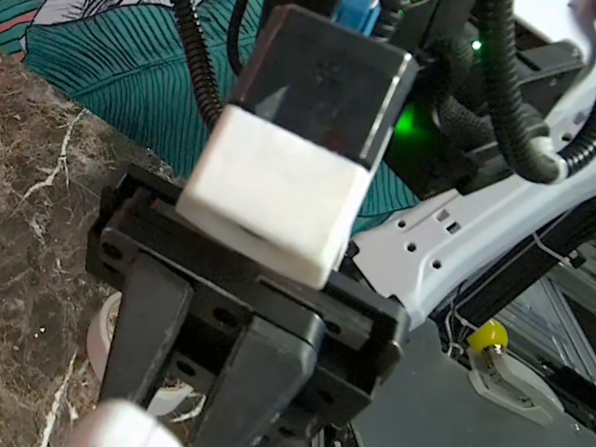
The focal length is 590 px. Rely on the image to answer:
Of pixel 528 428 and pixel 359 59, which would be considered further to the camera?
pixel 528 428

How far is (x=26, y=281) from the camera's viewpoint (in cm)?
45.4

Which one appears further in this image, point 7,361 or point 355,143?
point 7,361

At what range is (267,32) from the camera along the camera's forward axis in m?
0.125

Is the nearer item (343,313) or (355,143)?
(355,143)

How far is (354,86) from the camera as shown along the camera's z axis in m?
0.124

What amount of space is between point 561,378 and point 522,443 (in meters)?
0.257

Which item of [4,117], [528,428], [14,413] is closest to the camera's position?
[14,413]

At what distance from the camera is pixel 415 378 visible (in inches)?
29.24

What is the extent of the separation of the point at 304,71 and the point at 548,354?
953 mm

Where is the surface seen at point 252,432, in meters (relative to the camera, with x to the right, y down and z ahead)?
(-0.014, 0.051, 0.172)

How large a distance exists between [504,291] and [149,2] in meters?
0.538

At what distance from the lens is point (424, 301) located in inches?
18.00

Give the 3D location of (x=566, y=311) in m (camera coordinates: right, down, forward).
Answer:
(0.400, 0.120, 1.182)

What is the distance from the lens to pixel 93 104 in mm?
753

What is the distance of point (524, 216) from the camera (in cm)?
46.6

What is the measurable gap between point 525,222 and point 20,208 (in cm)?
39.0

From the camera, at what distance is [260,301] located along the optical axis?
0.185 meters

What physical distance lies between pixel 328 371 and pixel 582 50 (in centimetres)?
19.9

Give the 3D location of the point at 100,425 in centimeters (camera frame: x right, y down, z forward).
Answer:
(-2.4, 2.3, 7.1)

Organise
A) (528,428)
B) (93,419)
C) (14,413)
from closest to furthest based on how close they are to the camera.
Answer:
(93,419), (14,413), (528,428)

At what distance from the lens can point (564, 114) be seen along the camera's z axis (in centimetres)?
32.4

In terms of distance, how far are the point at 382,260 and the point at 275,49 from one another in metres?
0.349
